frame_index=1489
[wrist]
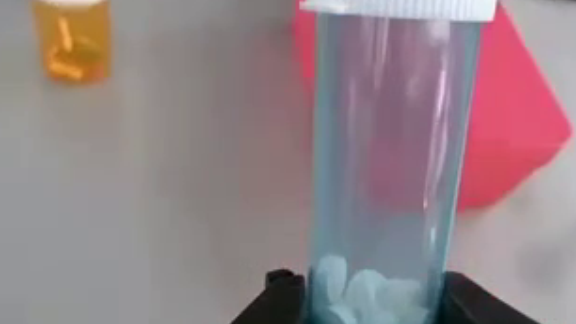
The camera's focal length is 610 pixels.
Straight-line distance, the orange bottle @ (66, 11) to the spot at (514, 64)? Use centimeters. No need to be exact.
It's about 25 cm.

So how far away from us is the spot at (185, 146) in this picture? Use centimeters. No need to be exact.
Maybe 35 cm.

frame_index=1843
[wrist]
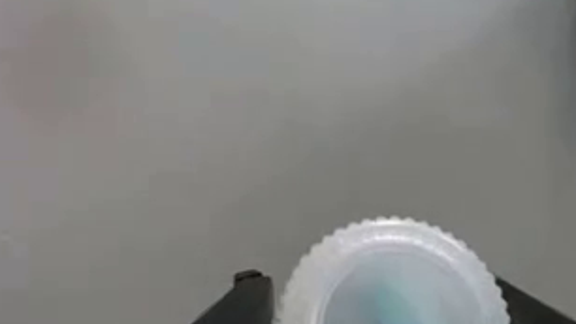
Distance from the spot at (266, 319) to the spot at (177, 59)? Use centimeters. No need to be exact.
Straight line: 9 cm.

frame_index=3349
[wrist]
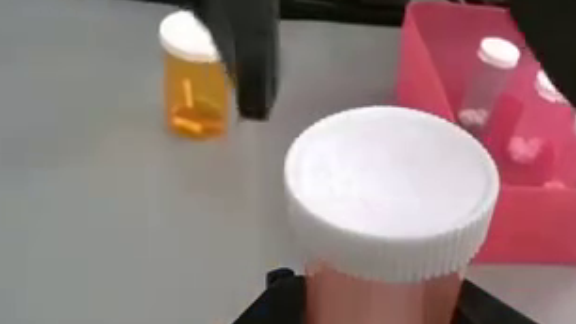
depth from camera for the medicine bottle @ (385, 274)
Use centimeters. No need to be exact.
Approximately 7 cm.

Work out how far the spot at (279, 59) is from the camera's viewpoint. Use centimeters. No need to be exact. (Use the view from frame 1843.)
That's 16 cm.

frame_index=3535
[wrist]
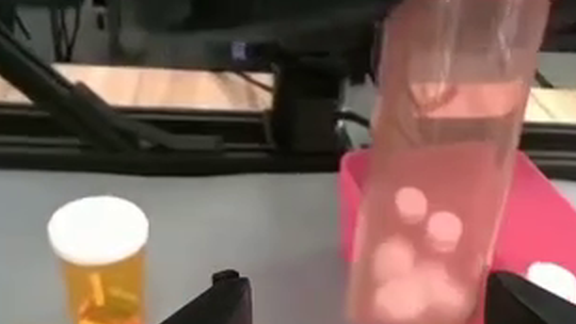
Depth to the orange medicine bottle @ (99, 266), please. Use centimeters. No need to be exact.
I'd estimate 29 cm.

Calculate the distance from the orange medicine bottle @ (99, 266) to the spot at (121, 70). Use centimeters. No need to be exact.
They're about 34 cm apart.

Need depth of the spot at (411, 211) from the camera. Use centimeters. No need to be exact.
The camera is 9 cm from the spot at (411, 211).

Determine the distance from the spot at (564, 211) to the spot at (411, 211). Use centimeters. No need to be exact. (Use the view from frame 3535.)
They're about 28 cm apart.

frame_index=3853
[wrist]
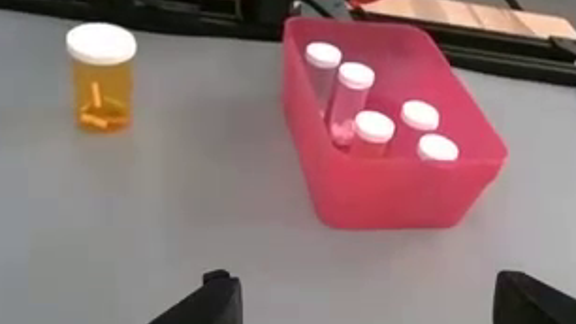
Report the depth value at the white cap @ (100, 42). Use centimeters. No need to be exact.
It's about 43 cm away.

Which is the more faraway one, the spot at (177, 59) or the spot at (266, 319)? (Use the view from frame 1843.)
The spot at (177, 59) sits farther back.

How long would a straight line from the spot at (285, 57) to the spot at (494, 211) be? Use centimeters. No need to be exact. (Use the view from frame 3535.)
approx 36 cm

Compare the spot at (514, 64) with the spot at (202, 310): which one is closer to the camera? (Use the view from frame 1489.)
The spot at (202, 310) sits closer.

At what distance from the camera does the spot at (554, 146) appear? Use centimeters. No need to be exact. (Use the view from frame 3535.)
Around 52 cm.

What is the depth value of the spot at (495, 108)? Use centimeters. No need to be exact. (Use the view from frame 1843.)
Roughly 16 cm from the viewpoint.

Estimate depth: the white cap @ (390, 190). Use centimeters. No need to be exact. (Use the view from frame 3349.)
Depth: 7 cm.

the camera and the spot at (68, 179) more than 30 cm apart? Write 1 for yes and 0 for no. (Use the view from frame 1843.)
0

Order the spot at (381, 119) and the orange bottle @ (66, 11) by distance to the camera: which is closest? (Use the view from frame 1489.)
Pretty sure it's the spot at (381, 119).

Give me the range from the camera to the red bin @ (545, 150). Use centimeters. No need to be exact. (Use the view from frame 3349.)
The depth is 37 cm.

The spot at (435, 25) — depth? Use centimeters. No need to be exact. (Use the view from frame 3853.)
I'd say 66 cm.

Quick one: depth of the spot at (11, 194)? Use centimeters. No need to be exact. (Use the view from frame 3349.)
Approximately 34 cm.

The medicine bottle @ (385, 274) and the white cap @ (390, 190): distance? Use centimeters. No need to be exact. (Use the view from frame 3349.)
~1 cm

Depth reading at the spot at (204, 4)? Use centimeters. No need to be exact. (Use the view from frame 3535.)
It's 12 cm away.

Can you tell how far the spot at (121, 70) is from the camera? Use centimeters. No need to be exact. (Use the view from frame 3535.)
Approximately 59 cm.

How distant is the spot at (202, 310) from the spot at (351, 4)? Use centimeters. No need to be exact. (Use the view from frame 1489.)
Straight line: 23 cm.

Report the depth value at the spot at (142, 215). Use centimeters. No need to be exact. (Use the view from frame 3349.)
It's 34 cm away.

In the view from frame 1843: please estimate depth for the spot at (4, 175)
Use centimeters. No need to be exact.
15 cm.

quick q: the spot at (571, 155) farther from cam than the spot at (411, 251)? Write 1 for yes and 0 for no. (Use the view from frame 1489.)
1

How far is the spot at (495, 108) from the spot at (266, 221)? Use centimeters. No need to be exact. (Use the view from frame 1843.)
approx 7 cm

